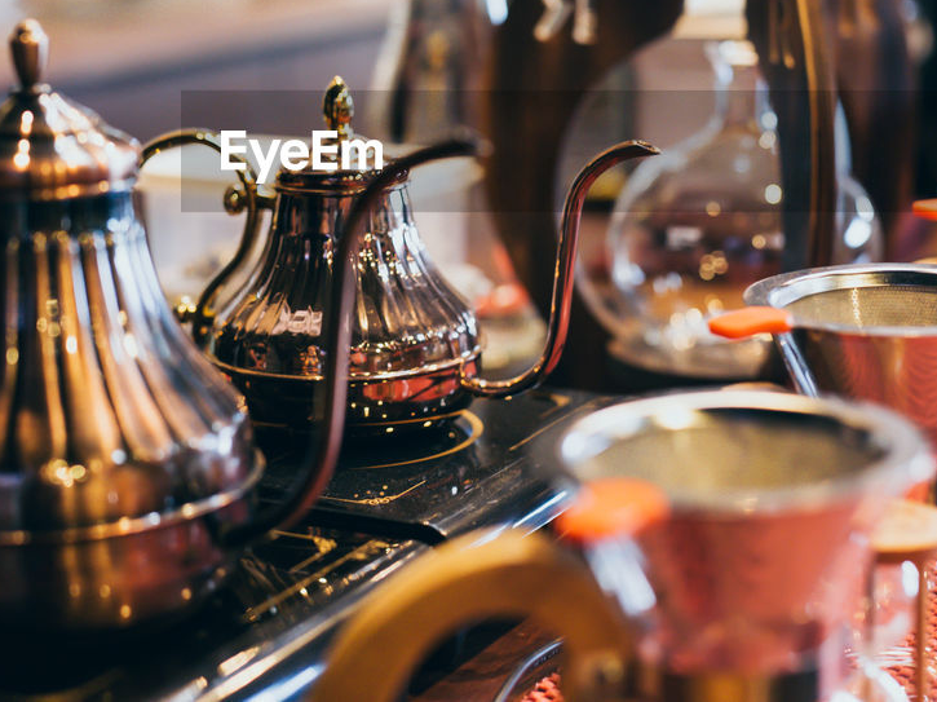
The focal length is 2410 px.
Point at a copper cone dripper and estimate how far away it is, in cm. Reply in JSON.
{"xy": [742, 526], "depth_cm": 67.5}
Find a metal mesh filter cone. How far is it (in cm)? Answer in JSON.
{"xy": [736, 454], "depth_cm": 73.7}
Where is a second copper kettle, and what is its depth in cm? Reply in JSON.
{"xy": [381, 287], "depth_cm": 97.9}
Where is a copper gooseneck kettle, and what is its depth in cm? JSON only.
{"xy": [39, 387], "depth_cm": 79.8}
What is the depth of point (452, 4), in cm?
142.0
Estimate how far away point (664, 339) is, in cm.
120.6
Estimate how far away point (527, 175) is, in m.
1.270
